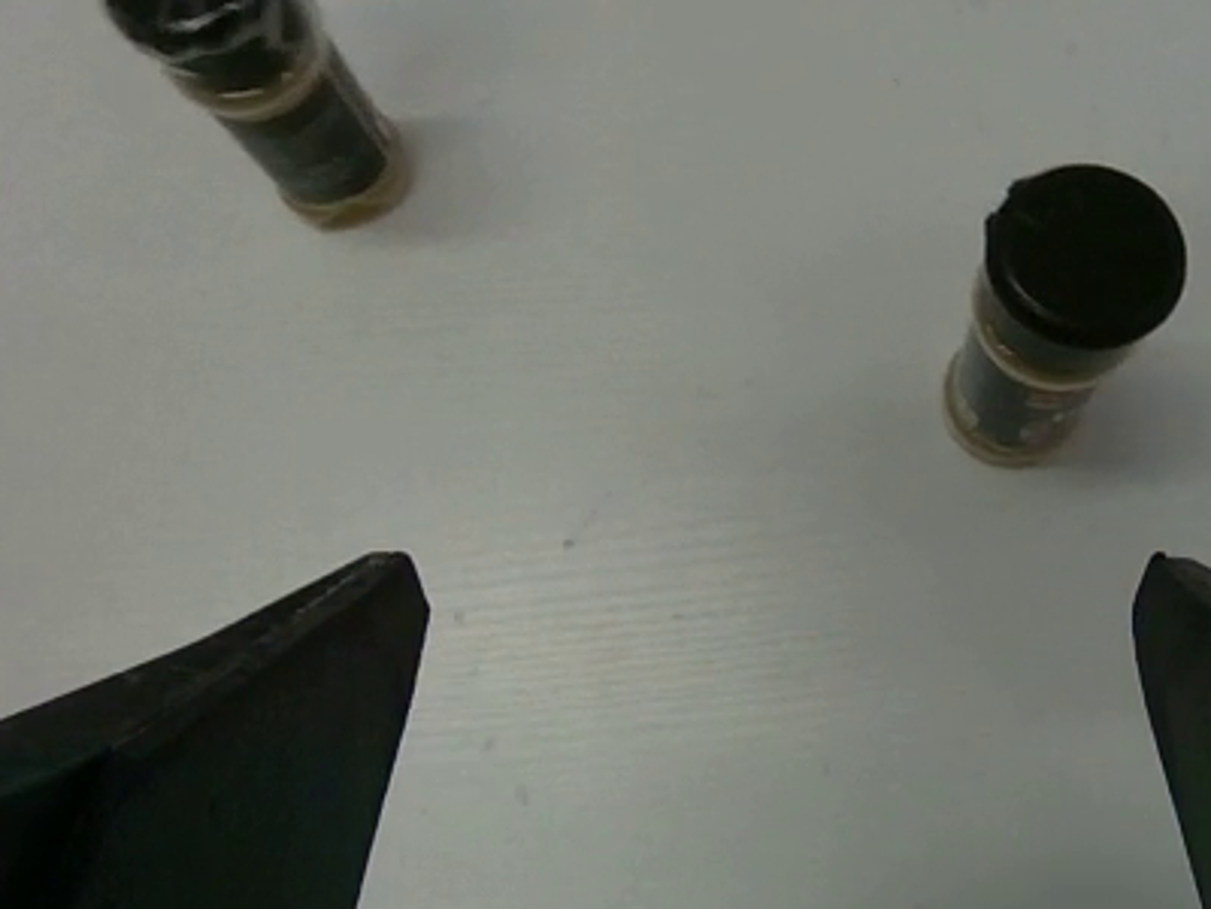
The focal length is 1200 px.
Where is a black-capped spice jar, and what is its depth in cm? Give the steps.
Position in the image: (1079, 280)
Opposite edges: (984, 257), (1115, 365)
Apparent size = √((1115 - 984)² + (365 - 257)²) = 170 px
Real size ≈ 3.5 cm
Distance = focal length × real size / apparent size = 1200 × 3.5 / 170 = 24.7 cm
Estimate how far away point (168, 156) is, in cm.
36.6
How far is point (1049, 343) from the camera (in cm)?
24.3
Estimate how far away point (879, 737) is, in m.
0.312
